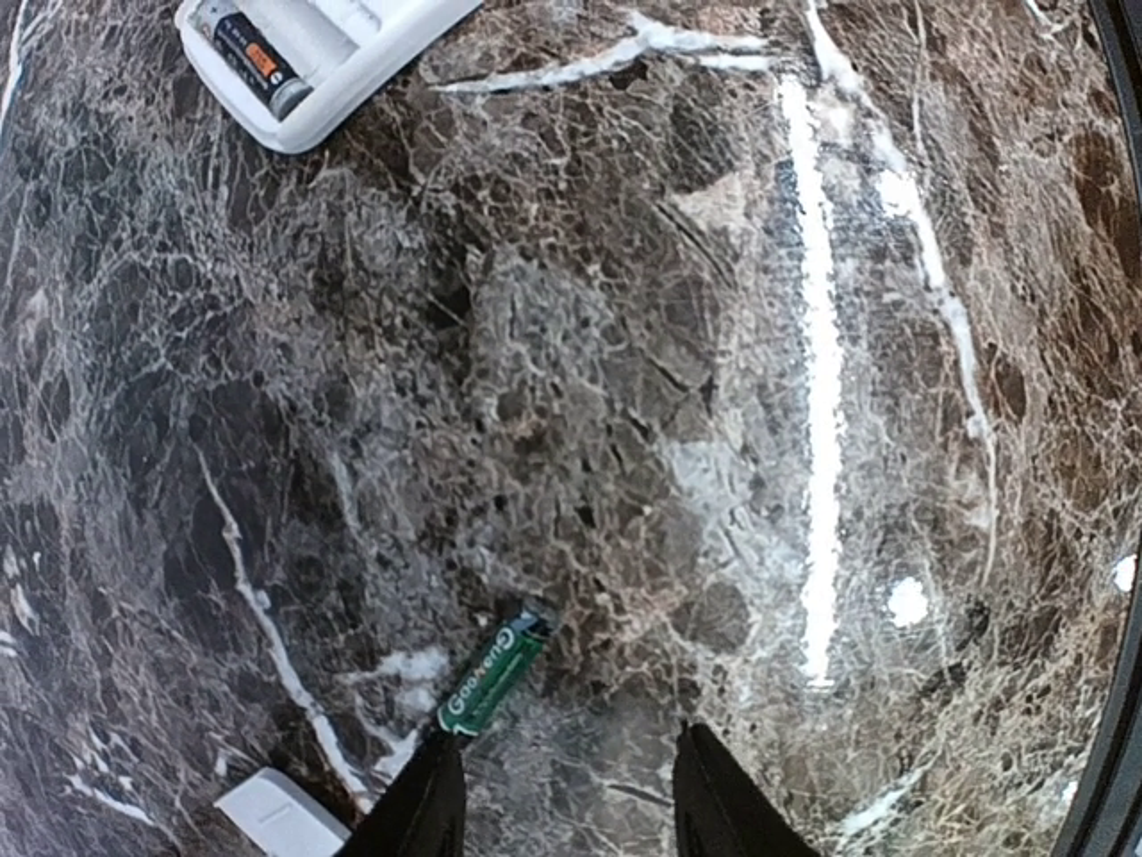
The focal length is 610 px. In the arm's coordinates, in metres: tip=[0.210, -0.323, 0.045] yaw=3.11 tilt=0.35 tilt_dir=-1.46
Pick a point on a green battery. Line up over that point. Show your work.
Green battery: at (521, 638)
Spot straight below the gripper: (577, 671)
Error right in the picture ≈ -0.010 m
Error up in the picture ≈ 0.011 m
Picture right, in the arm's axes = (cos(yaw), sin(yaw)) = (cos(3.11), sin(3.11)) = (-1.000, 0.032)
Picture up, in the arm's axes = (-sin(yaw), cos(yaw)) = (-0.032, -1.000)
Move = error right * picture right + error up * picture up = -0.010 * (-1.000, 0.032) + 0.011 * (-0.032, -1.000) = (0.010, -0.011) m
New position = tip + move = (0.210, -0.323) + (0.010, -0.011) = (0.220, -0.334) m
Distance to move = sqrt(0.010^2 + (-0.011)^2) = 0.015 m
Lined up to begin with (within 0.02 m)? 0.015 < 0.02, so yes
